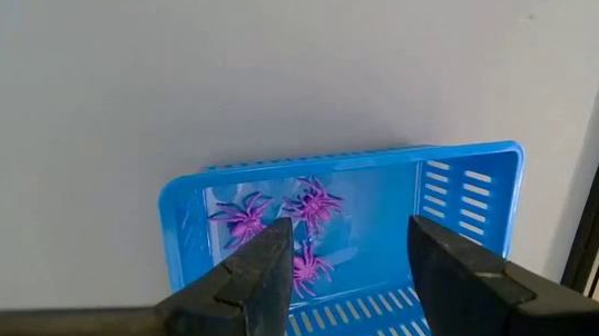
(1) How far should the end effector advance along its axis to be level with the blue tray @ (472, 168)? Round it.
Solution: Around 0.07 metres forward.
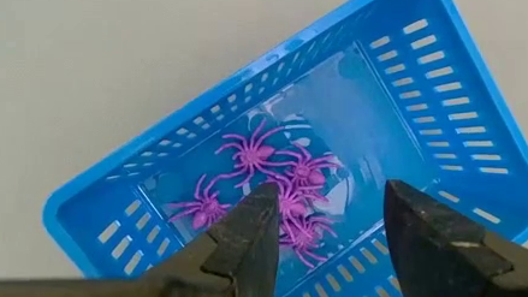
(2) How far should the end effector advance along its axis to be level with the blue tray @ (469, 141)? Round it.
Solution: Around 0.06 metres forward.
